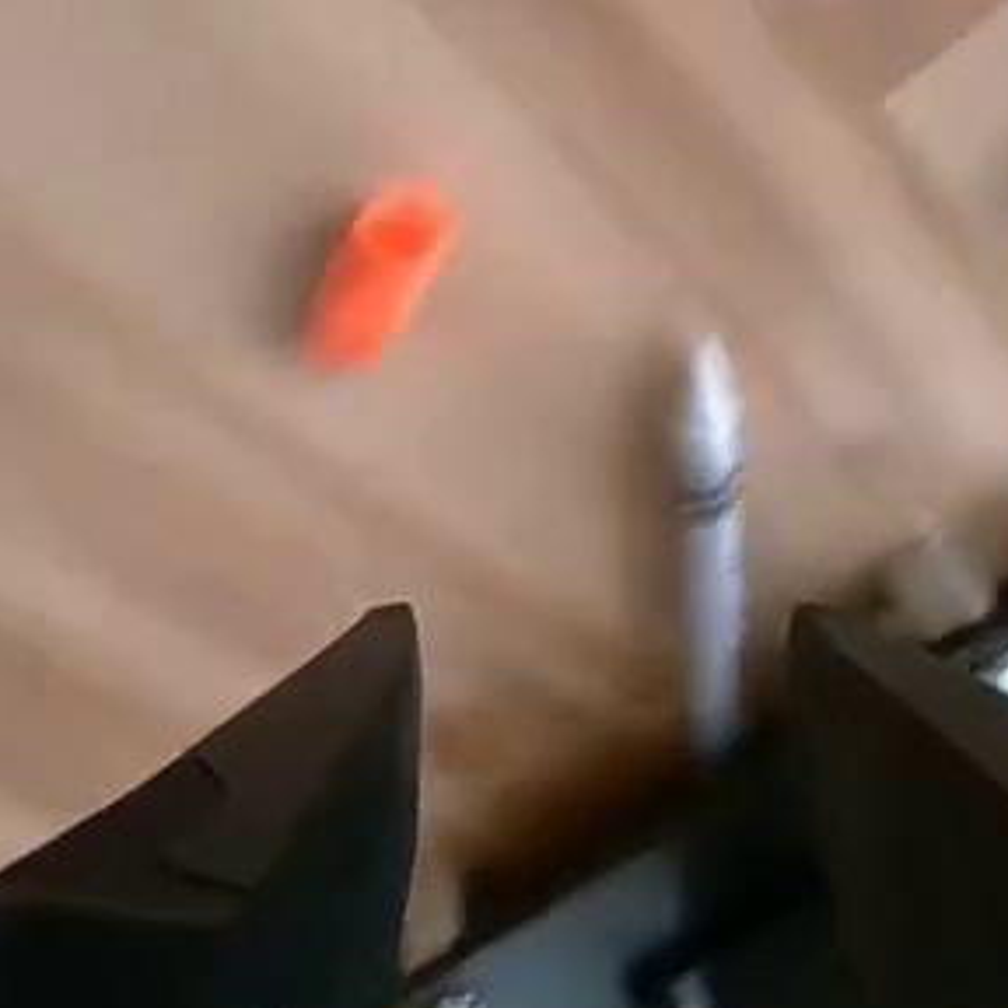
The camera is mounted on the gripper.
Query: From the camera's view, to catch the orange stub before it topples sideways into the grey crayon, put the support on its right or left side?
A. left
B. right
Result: B.
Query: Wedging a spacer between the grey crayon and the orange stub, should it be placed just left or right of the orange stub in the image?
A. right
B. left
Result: A.
